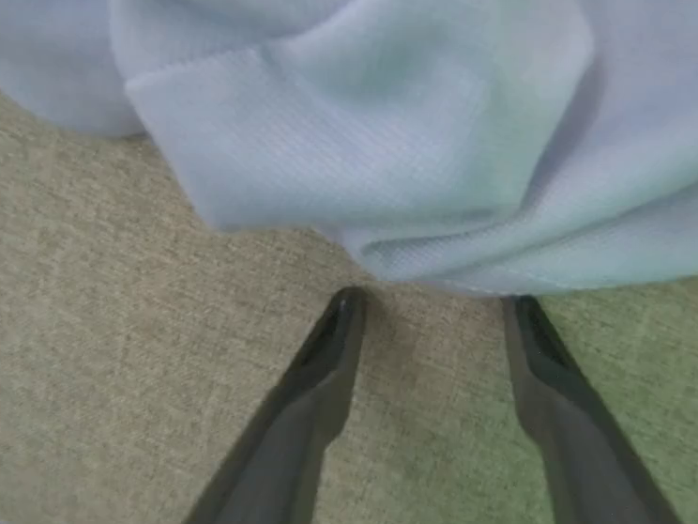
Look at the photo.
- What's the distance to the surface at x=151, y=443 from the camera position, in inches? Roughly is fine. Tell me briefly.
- The distance from the camera to the surface at x=151, y=443 is 5 in.
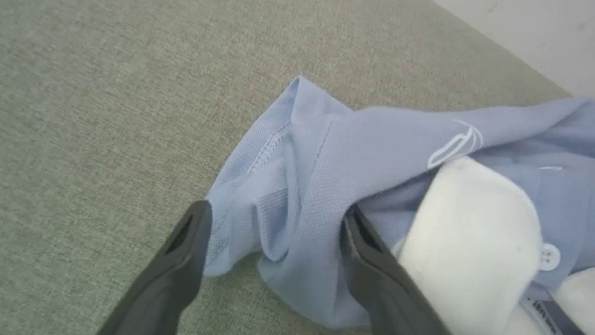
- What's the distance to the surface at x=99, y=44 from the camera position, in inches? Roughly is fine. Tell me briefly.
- The distance from the camera to the surface at x=99, y=44 is 6 in.
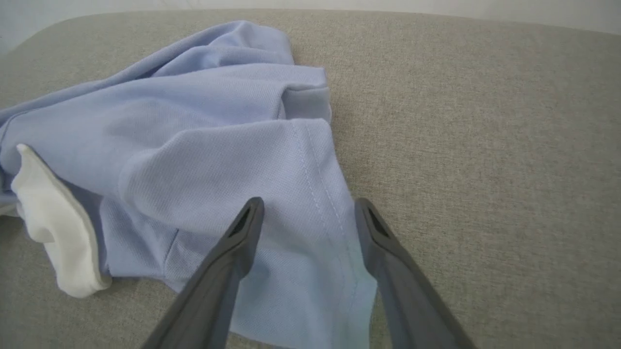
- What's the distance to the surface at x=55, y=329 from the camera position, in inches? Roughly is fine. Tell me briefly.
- The distance from the camera to the surface at x=55, y=329 is 6 in.
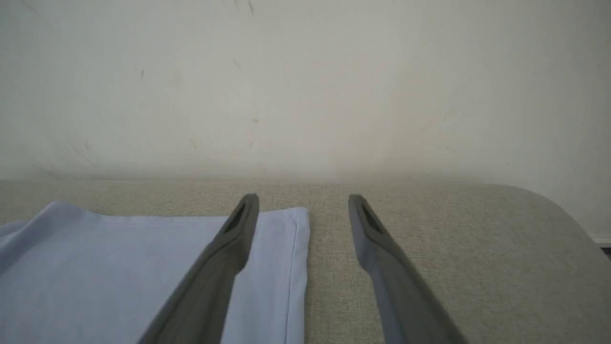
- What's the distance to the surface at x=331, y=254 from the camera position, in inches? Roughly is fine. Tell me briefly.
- The distance from the camera to the surface at x=331, y=254 is 10 in.
